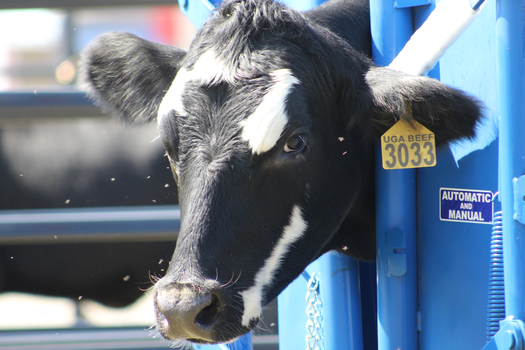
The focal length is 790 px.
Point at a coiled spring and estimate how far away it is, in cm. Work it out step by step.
Position in the image: (496, 279)
Edges: (490, 339), (498, 211)
Apparent span = √((498 - 490)² + (339 - 211)²) = 128 px
Physical span ≈ 17.6 cm
Distance = focal length · physical span / apparent span = 790 · 17.6 / 128 = 108.6 cm
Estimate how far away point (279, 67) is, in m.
1.124
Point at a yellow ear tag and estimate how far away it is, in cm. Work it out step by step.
Position in the image: (408, 146)
Edges: (381, 147), (435, 145)
Apparent span = √((435 - 381)² + (147 - 145)²) = 54 px
Physical span ≈ 8.0 cm
Distance = focal length · physical span / apparent span = 790 · 8.0 / 54 = 117.0 cm
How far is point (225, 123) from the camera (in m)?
1.095
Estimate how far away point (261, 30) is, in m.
1.165
